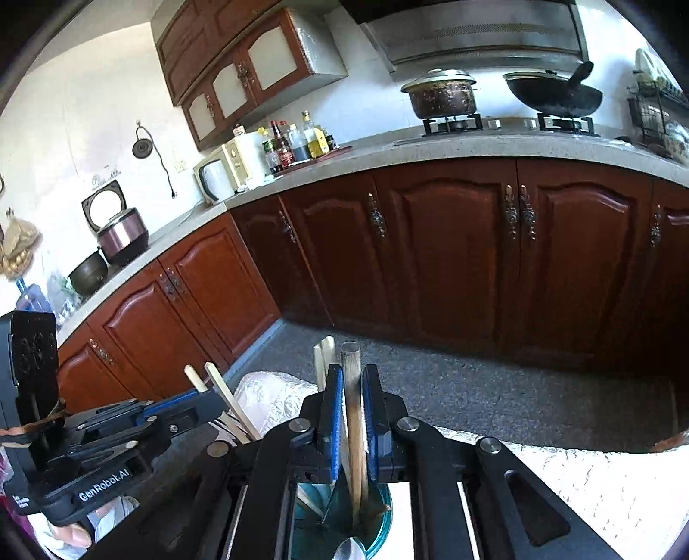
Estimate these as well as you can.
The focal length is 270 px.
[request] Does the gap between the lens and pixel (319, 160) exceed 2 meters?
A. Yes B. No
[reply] B
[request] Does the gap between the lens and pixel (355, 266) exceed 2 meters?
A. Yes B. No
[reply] B
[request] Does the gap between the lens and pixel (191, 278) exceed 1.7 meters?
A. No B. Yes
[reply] A
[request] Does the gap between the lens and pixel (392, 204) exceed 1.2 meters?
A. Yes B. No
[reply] B
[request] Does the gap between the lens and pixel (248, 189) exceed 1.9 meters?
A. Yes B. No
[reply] B
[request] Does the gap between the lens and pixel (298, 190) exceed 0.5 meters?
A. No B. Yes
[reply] B
